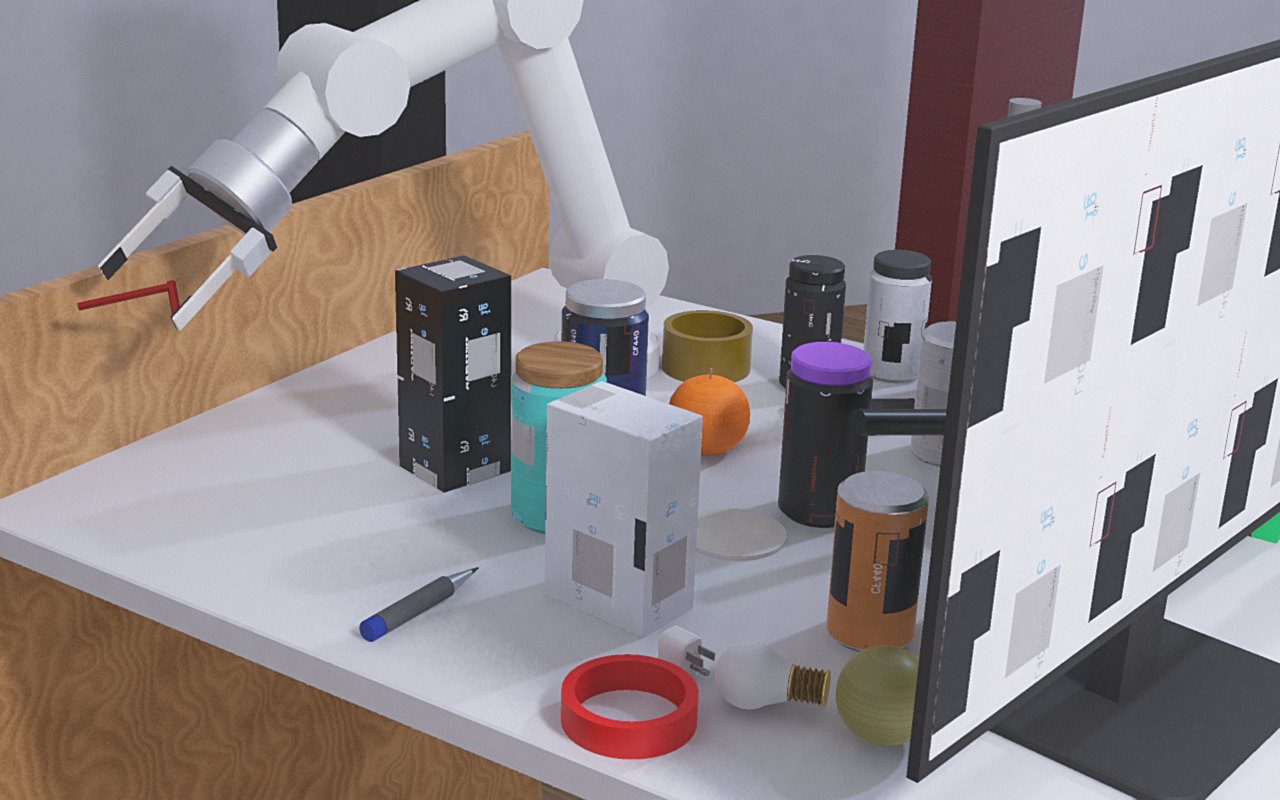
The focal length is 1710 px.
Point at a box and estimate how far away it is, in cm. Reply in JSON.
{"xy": [454, 371], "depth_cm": 145.3}
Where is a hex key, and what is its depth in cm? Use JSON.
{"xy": [136, 294], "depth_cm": 141.8}
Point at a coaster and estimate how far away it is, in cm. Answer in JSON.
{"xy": [738, 534], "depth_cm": 142.5}
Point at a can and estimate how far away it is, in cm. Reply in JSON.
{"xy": [876, 560], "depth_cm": 122.8}
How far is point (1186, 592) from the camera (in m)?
1.365
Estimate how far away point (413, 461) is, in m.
1.515
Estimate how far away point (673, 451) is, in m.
1.236
